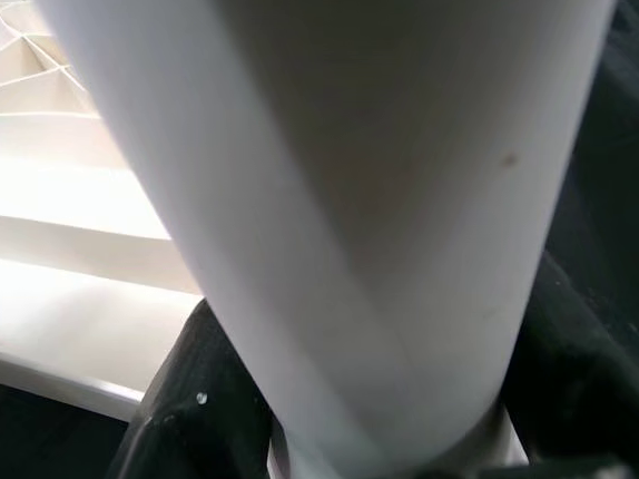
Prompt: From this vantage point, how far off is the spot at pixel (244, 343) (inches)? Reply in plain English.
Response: The range from the camera to the spot at pixel (244, 343) is 2.4 inches.

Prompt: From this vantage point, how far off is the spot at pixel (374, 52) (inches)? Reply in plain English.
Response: The range from the camera to the spot at pixel (374, 52) is 1.7 inches.

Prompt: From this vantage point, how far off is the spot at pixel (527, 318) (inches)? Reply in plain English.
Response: The range from the camera to the spot at pixel (527, 318) is 2.4 inches.

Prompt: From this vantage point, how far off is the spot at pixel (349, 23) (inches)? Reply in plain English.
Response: The range from the camera to the spot at pixel (349, 23) is 1.7 inches.

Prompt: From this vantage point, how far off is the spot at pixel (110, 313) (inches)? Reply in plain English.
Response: The range from the camera to the spot at pixel (110, 313) is 7.9 inches.

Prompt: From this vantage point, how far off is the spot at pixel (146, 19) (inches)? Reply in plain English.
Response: The range from the camera to the spot at pixel (146, 19) is 1.8 inches.

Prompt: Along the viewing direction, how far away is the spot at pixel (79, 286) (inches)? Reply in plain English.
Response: The spot at pixel (79, 286) lies at roughly 8.4 inches from the camera.

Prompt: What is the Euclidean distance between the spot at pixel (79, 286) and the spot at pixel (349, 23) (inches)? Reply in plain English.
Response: The Euclidean distance from the spot at pixel (79, 286) to the spot at pixel (349, 23) measures 8.3 inches.

